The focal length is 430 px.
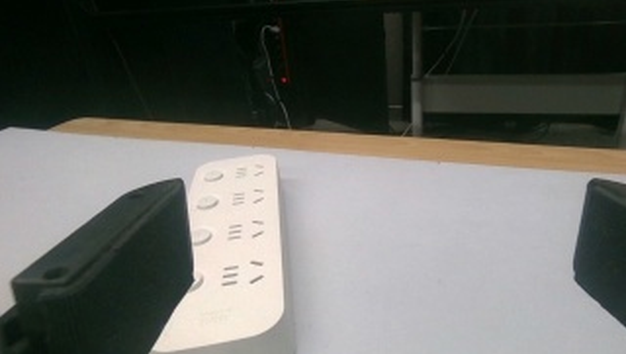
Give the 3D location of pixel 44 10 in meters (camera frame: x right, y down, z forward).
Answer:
(-0.728, -0.453, 1.178)

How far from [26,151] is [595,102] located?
1.84 meters

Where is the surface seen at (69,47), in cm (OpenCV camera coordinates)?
(-70.7, -37.7, 126.4)

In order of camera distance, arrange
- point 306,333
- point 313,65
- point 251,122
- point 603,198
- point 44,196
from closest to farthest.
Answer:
point 603,198 < point 306,333 < point 44,196 < point 251,122 < point 313,65

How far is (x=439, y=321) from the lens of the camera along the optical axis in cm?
23.1

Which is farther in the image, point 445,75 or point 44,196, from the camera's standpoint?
point 445,75

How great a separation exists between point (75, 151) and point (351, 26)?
65.52 inches

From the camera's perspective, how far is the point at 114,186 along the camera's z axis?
16.96 inches

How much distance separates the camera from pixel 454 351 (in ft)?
0.70

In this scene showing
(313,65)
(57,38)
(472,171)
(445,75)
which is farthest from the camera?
(313,65)

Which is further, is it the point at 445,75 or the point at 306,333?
the point at 445,75

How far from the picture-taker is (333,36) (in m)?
2.05

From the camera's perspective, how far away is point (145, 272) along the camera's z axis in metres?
0.07

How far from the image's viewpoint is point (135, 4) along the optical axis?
150.9 centimetres

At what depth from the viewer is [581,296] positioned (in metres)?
0.23

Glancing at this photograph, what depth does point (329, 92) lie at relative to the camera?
87.03 inches

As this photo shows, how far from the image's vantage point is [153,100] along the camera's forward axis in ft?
5.73

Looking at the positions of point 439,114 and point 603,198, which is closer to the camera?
point 603,198

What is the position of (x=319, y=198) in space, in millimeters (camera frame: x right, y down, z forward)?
(7, 18, 365)

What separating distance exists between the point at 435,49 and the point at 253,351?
79.67 inches

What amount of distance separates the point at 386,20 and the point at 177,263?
6.504 ft

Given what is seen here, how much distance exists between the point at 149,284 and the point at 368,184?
0.31 metres

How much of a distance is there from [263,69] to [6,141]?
1.52 m
